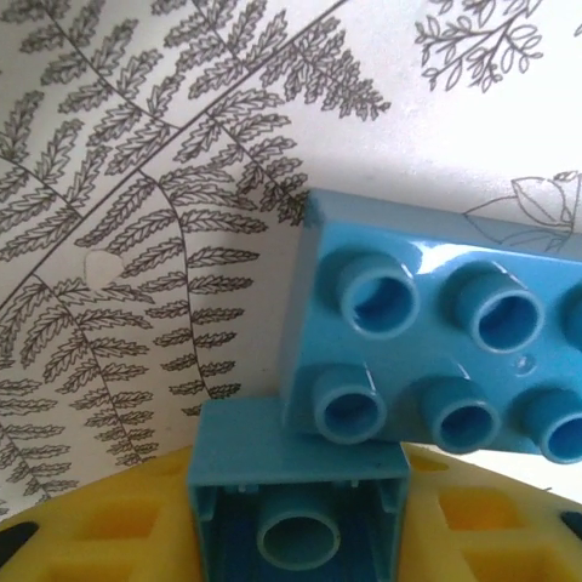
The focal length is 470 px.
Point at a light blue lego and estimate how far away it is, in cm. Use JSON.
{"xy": [439, 334], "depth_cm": 6.2}
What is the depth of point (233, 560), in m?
0.08
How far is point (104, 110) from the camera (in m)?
0.07
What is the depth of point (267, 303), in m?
0.08
